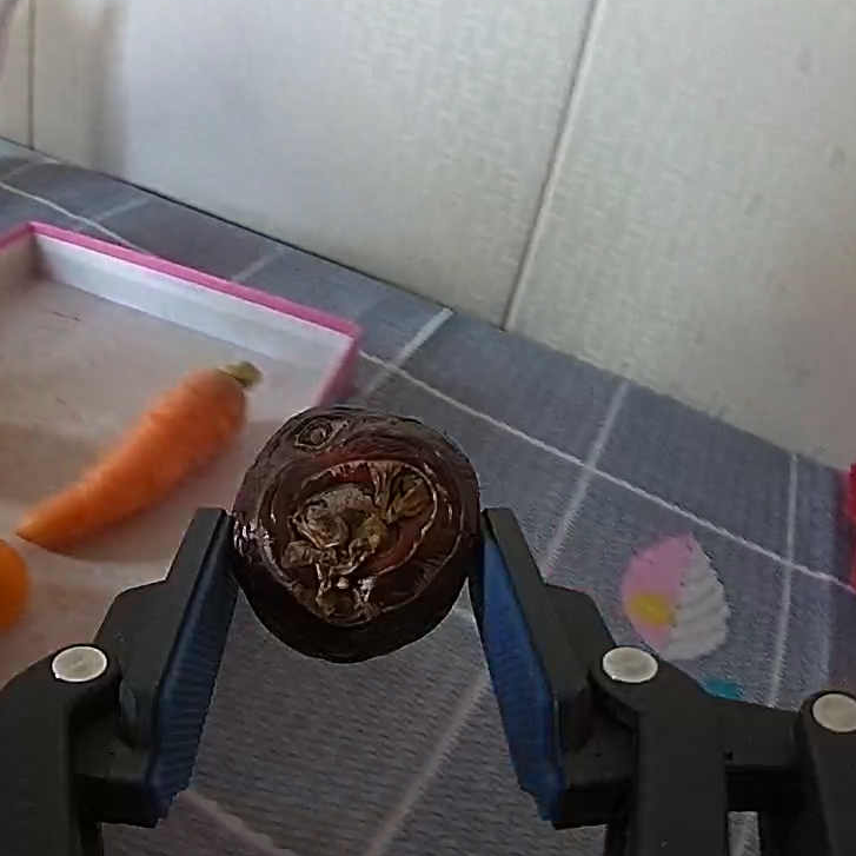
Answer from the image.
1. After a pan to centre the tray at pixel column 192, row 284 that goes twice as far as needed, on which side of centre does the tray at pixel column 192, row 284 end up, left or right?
Right
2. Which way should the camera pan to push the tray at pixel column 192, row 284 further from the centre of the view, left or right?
Right
